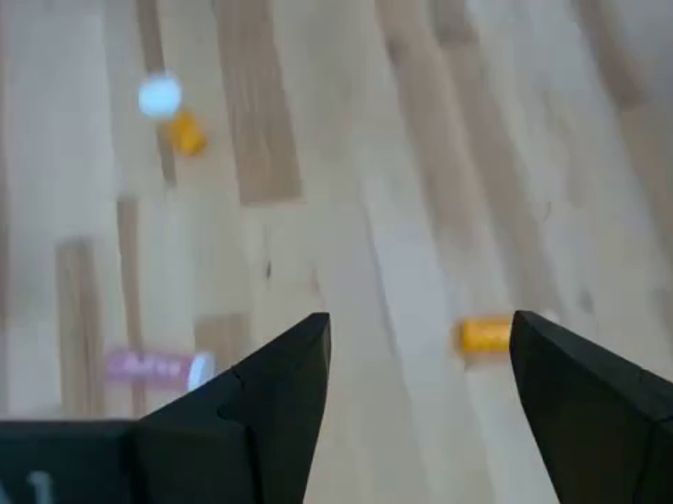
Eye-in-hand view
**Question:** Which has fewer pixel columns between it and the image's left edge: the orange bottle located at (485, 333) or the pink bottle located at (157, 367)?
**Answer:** the pink bottle

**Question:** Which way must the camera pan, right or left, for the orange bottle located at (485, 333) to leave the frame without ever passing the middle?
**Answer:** left

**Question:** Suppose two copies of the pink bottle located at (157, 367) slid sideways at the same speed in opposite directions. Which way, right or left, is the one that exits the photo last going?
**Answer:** right

